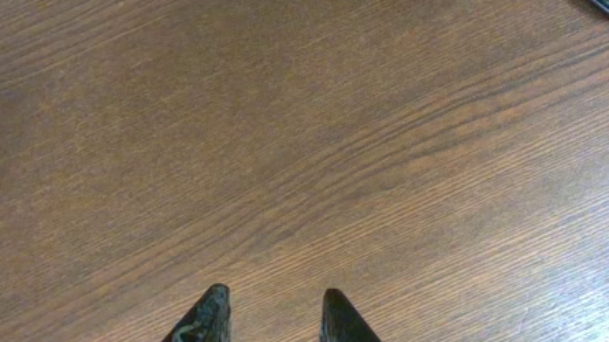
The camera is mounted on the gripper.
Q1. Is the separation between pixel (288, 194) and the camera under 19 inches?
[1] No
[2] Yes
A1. 2

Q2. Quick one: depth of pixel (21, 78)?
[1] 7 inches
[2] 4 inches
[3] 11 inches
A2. 3

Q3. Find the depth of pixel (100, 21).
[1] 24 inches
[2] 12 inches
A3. 2

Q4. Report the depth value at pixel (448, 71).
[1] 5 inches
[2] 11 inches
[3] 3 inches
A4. 2

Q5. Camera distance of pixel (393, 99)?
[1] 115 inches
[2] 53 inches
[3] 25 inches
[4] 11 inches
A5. 4

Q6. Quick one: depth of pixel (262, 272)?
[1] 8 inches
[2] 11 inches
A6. 2

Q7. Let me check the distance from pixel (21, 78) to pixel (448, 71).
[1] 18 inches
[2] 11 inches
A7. 2

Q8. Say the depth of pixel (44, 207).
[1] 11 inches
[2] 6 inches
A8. 1

